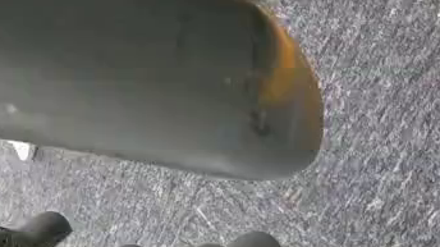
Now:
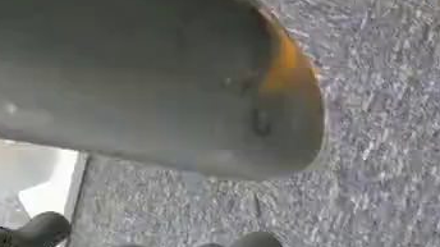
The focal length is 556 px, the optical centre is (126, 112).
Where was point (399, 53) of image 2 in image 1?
[357, 1]
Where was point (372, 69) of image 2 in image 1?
[331, 14]
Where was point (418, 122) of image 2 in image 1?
[363, 67]
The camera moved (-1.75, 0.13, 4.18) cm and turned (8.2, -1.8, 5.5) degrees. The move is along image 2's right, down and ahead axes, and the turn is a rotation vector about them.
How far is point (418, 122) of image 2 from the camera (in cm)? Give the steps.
Match in image 1: (363, 67)
Lens distortion: small
With the camera's turn undone = (363, 67) rotated by (-8.2, 1.8, -5.5) degrees = (381, 123)
Parallax in x = 381 - 418 = -37 px
Pixels from centre = 381 - 126 = 255 px
Depth = (focal length * move right - pixels from centre * move ahead) / parallax = (556 * (-1.75) - 255 * 4.18) / (-37) = (-973 - 1065.9) / (-37) = -2038.9 / (-37) = 55.1 cm
